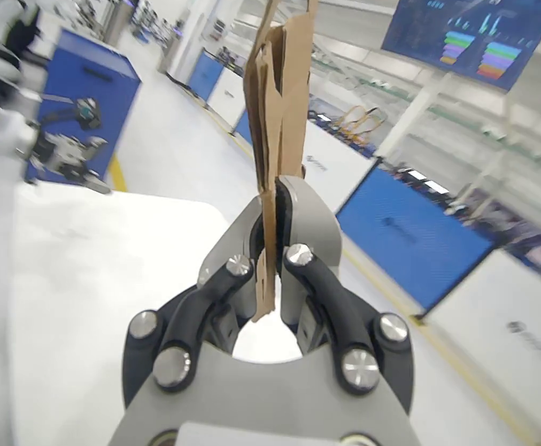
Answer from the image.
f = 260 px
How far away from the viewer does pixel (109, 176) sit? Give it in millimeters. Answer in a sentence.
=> Seen from the camera, pixel (109, 176) lies at a depth of 1947 millimeters.
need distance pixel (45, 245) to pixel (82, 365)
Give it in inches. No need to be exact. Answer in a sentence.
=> Pixel (45, 245) and pixel (82, 365) sit about 10 inches from each other.
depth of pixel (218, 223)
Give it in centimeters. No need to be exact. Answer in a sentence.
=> Pixel (218, 223) is at a depth of 99 centimeters.
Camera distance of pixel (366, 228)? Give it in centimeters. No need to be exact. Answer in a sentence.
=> The z-distance from the camera to pixel (366, 228) is 325 centimeters.
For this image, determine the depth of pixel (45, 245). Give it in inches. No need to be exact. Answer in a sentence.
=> Pixel (45, 245) is at a depth of 20 inches.
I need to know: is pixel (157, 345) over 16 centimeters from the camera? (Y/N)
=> N.
